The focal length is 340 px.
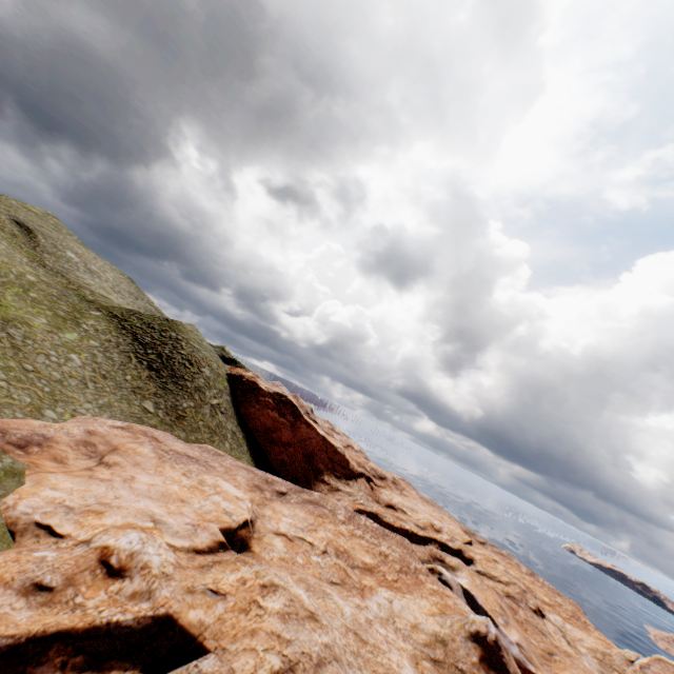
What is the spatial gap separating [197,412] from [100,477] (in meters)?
16.9

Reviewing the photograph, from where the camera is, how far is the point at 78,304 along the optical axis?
3984 centimetres

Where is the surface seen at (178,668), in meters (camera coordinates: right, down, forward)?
(-5.75, 12.01, 12.22)

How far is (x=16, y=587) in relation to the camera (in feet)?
40.3

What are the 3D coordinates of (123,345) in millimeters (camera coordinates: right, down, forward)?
(-23691, 994, 37438)

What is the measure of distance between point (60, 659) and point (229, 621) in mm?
5553

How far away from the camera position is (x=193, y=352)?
143 feet

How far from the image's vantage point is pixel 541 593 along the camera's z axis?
5544 centimetres

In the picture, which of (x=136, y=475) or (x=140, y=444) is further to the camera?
(x=140, y=444)

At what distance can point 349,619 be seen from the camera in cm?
1997

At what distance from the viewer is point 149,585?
1393cm

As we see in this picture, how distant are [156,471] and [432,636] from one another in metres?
22.0

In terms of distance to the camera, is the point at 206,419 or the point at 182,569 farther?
the point at 206,419

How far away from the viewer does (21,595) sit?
12148mm

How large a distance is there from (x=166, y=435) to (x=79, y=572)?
16839 mm

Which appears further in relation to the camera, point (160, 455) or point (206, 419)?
point (206, 419)

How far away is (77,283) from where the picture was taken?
47.5 meters

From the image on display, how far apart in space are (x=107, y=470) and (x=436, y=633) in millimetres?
24544

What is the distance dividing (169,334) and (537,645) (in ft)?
175

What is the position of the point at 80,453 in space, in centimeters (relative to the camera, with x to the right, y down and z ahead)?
(-1649, 748, 2167)

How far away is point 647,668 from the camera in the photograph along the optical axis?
41.8 meters

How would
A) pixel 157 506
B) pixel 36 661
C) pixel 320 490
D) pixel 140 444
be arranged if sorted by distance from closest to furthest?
pixel 36 661 → pixel 157 506 → pixel 140 444 → pixel 320 490

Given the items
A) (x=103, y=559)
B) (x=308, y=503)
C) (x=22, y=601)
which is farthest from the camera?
(x=308, y=503)
